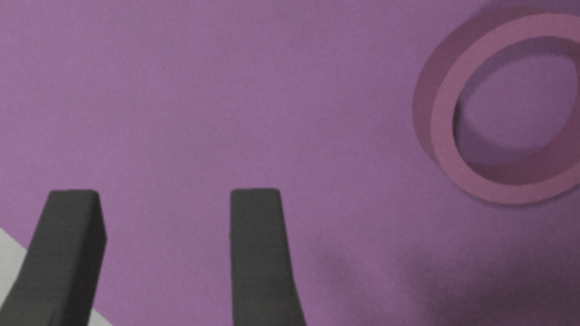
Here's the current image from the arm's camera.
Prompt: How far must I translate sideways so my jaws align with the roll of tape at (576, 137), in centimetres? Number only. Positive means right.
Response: 19.6

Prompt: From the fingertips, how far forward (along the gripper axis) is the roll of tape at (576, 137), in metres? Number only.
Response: 0.131

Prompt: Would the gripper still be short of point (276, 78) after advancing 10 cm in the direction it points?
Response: yes

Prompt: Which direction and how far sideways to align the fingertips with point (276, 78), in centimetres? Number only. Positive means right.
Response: 4.2

